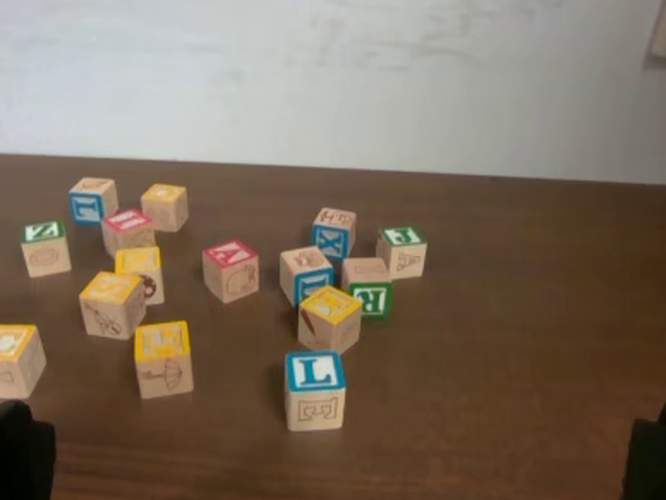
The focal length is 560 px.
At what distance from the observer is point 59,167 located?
0.601 m

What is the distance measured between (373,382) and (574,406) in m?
0.121

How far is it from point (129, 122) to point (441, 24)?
1.150 ft

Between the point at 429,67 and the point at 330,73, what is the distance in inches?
4.10

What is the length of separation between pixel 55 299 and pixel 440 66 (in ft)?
1.404

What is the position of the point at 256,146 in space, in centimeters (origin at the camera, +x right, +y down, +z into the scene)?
(-8.7, -11.7, 62.5)

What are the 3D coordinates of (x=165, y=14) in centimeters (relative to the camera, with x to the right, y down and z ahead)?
(-16.9, -23.7, 54.7)

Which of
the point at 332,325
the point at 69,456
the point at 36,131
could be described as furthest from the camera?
the point at 36,131

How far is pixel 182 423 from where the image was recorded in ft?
1.023

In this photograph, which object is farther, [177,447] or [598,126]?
[598,126]

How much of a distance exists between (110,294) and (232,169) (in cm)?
29.2

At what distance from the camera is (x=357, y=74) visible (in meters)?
0.583

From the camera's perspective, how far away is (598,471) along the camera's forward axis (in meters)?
0.303

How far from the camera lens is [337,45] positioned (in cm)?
56.6

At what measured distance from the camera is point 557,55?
0.576 m

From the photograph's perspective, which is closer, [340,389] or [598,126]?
[340,389]

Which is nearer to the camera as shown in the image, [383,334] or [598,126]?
[383,334]

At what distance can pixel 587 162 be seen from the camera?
640 mm

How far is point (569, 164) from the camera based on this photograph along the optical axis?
0.641m

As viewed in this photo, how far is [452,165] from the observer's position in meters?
0.640

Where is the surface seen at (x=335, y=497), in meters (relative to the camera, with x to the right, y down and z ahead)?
(0.001, 0.122, 0.280)

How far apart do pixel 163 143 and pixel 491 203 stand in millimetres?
365

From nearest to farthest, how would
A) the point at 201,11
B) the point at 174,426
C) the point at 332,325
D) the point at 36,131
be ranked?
the point at 174,426 → the point at 332,325 → the point at 201,11 → the point at 36,131
